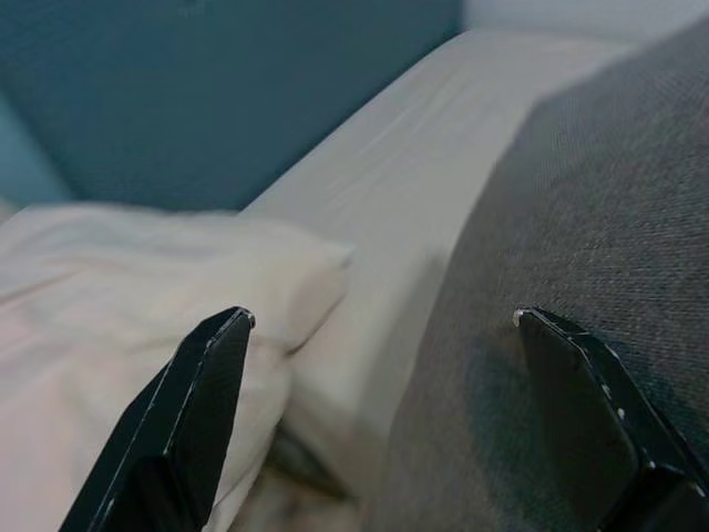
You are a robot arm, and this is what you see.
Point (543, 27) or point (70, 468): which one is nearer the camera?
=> point (70, 468)
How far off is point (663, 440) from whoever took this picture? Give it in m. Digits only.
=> 0.068
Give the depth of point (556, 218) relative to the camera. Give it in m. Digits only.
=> 0.136
